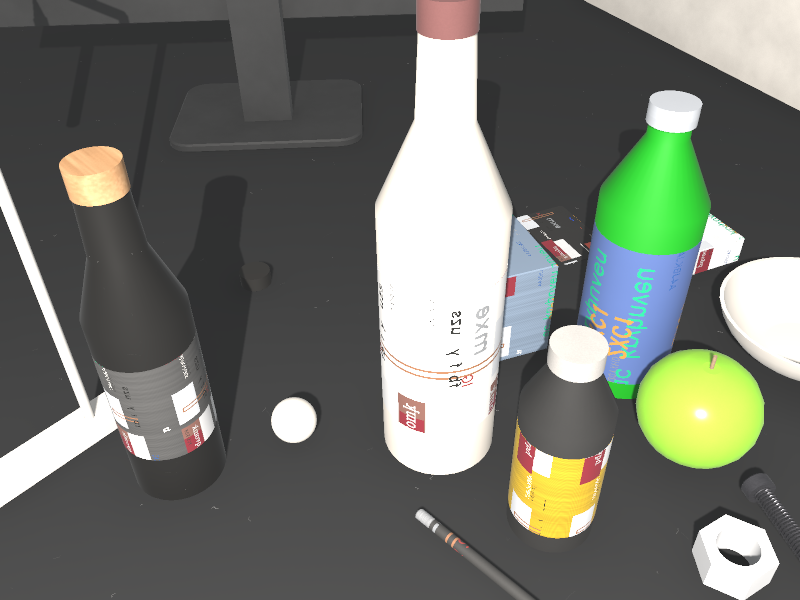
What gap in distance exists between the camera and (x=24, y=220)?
76.7 centimetres

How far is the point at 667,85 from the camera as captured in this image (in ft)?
3.258

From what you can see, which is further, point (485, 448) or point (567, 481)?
point (485, 448)

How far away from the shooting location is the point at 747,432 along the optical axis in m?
0.476

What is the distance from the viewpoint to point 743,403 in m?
0.474

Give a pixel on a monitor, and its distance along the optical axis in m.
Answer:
[257,66], 0.868 m

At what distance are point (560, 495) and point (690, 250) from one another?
0.179m

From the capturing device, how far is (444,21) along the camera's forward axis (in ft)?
1.147

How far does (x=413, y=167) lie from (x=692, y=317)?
34.6 centimetres

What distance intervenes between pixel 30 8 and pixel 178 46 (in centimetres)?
29.8

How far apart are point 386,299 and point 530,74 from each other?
2.228 ft

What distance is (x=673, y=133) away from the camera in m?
0.457

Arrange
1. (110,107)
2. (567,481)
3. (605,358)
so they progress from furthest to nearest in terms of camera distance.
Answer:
(110,107)
(567,481)
(605,358)

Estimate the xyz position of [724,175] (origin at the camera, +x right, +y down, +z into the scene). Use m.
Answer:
(0.341, -0.131, 0.814)

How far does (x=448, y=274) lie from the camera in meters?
0.410

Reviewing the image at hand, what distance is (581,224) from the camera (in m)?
0.745

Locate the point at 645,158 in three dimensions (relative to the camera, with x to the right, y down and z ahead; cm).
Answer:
(14.9, -8.6, 47.0)

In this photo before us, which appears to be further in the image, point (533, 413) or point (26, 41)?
point (26, 41)
